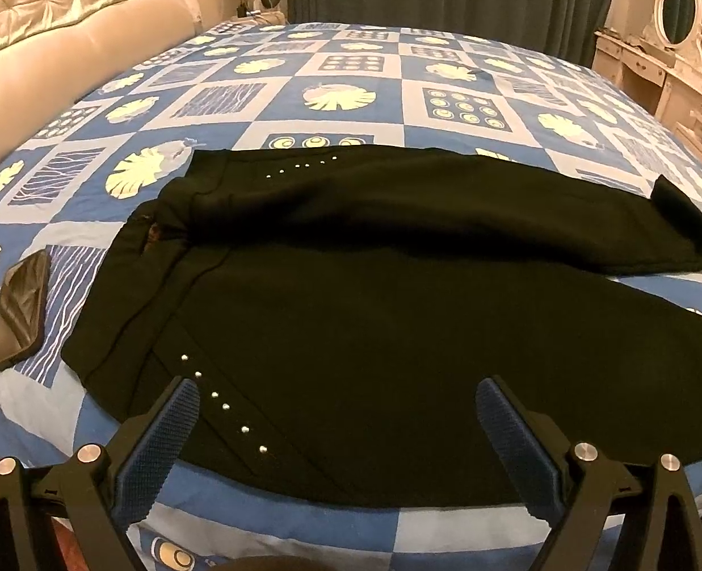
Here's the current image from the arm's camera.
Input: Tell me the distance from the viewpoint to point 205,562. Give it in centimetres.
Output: About 13.3 cm from the camera.
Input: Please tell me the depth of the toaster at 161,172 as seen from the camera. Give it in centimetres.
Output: The camera can't see the toaster from here.
